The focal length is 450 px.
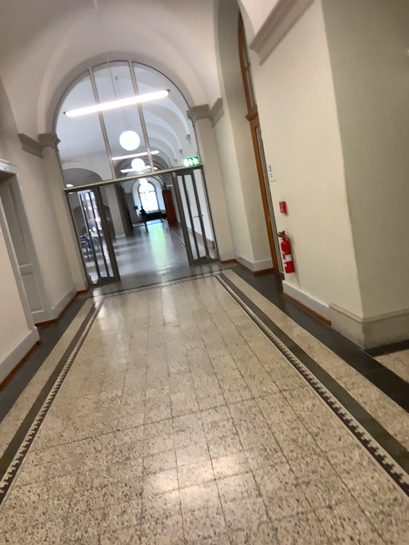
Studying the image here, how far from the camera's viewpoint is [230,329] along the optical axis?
16.3ft

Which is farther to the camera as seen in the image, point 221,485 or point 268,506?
point 221,485

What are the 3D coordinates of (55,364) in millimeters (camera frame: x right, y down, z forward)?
(-1606, 999, 4859)

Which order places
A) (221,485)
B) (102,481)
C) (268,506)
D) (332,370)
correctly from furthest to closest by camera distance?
(332,370) → (102,481) → (221,485) → (268,506)

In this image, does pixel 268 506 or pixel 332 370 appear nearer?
pixel 268 506

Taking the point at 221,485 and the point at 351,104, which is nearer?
the point at 221,485

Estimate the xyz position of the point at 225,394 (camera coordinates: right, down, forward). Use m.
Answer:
(0.16, 0.93, 3.43)

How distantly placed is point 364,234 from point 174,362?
206 centimetres

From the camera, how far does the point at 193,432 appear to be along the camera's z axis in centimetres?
296

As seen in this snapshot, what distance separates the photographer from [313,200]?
4.33m

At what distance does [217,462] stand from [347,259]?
79.7 inches

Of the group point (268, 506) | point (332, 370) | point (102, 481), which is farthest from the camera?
point (332, 370)

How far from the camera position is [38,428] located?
137 inches

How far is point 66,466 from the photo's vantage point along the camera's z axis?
2.85m

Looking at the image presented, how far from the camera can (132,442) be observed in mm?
2975

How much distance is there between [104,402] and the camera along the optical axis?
3691mm

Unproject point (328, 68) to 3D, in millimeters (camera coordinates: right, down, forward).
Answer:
(933, -1541, 3445)

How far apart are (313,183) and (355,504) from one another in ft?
9.49

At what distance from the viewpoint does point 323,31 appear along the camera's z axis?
11.1ft

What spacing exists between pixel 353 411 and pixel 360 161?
1.92 m

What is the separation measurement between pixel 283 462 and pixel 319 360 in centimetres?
138

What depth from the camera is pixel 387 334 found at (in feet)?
12.3

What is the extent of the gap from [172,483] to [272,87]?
408 cm
